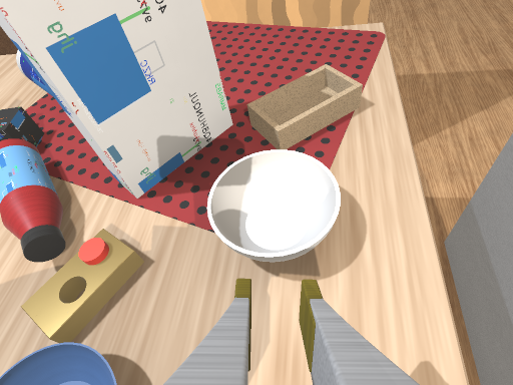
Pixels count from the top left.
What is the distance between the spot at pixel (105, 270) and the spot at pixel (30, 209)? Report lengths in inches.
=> around 3.6 in
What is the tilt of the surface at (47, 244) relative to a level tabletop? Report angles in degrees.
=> around 90°
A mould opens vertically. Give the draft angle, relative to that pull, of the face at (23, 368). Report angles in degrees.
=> around 32°
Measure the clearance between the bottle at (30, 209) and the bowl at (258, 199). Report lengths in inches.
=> around 5.1 in
